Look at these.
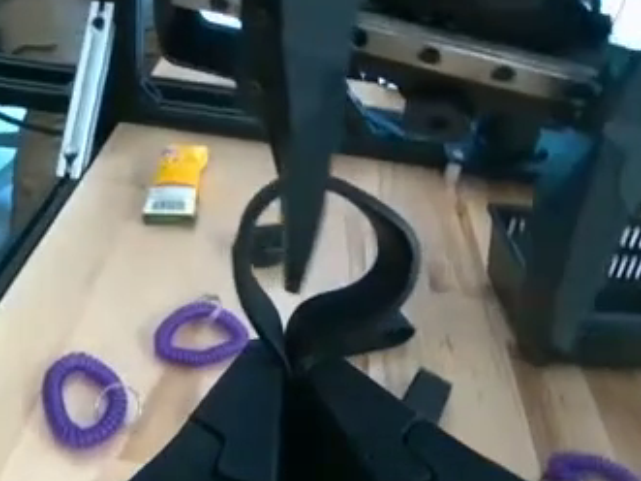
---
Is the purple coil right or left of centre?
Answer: left
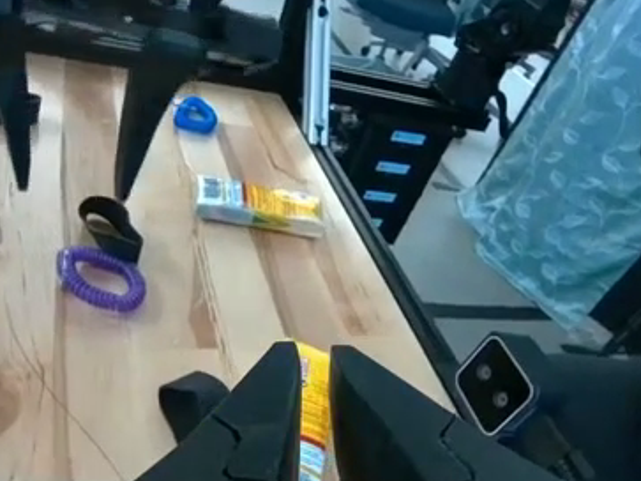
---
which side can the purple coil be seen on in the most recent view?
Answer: left
